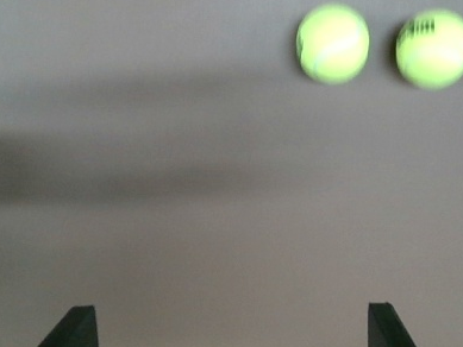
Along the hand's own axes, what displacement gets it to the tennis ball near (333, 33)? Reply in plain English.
Using the gripper's own axes, the move from the fingertips to the tennis ball near (333, 33) is 0.074 m right, 0.129 m up and 0.254 m forward.

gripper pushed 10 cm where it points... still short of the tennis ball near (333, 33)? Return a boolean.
true

